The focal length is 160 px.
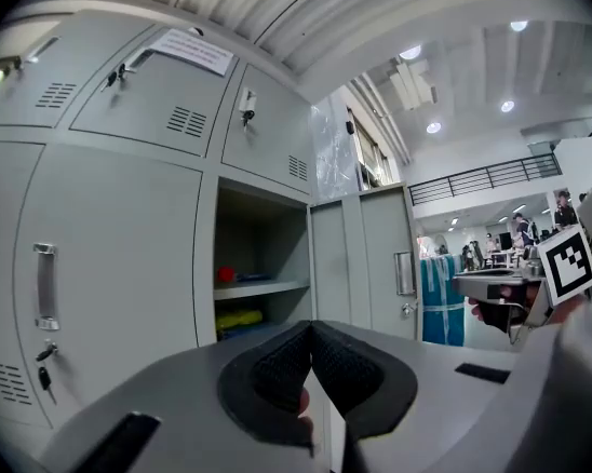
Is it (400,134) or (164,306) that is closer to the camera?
(164,306)

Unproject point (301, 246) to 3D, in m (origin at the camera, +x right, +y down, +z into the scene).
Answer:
(0.018, 0.031, 0.488)

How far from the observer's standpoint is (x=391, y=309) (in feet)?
0.947

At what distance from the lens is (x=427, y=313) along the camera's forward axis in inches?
37.54

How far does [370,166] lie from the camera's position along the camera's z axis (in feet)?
11.287

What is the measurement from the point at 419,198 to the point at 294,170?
6525 millimetres

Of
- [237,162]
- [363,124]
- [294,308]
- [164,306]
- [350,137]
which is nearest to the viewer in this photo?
[164,306]

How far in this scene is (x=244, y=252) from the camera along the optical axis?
66.4 cm

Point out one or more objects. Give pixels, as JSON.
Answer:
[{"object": "locker", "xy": [257, 281]}]

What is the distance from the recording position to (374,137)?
14.355 ft

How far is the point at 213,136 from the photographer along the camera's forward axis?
0.274 m

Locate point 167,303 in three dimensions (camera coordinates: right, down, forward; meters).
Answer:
(-0.181, 0.092, 0.188)

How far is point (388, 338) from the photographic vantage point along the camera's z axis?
0.231 ft

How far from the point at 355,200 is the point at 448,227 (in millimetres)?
6462

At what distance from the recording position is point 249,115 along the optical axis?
306 millimetres

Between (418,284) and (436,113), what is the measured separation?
6.712 meters

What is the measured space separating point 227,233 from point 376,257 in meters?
0.535
